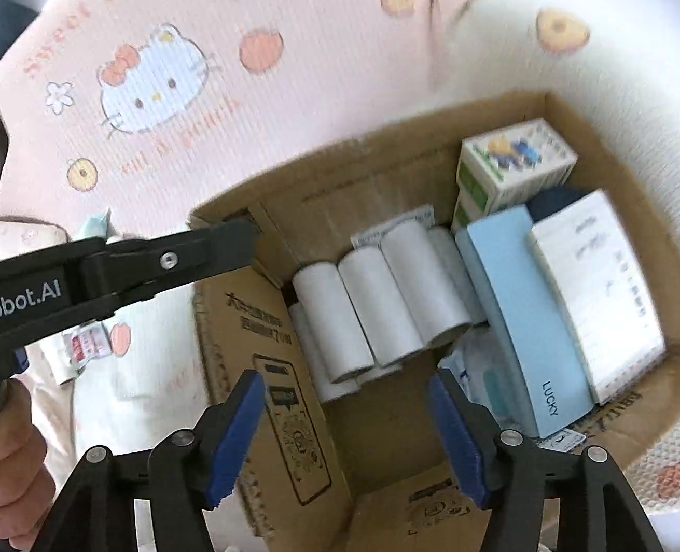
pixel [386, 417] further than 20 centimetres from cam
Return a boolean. true
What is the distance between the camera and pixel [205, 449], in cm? 7.6 centimetres or so.
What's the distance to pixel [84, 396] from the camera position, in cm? Pixel [84, 396] sits about 37.7 centimetres away.
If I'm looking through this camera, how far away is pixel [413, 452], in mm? Close to 290 millimetres.
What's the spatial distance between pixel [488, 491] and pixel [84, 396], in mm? The distance is about 581 millimetres.
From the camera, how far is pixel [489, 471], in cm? The camera is 6.7 centimetres from pixel [489, 471].
